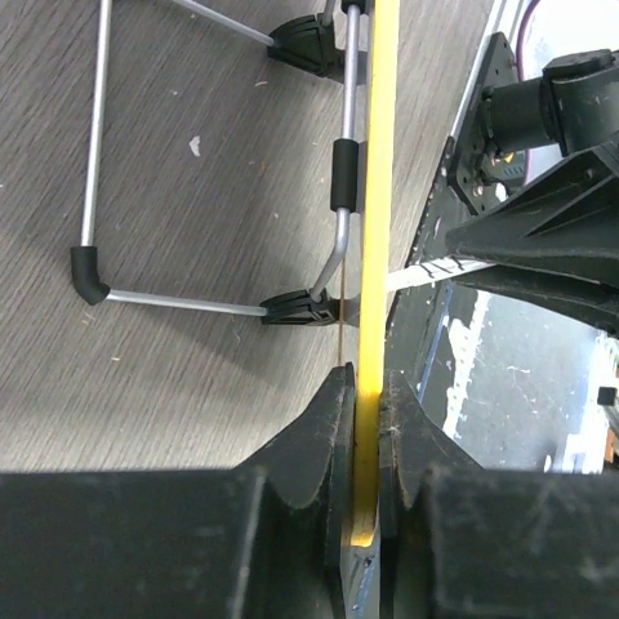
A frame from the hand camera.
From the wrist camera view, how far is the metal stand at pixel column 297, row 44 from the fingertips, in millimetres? 249
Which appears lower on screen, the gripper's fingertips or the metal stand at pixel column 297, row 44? the gripper's fingertips
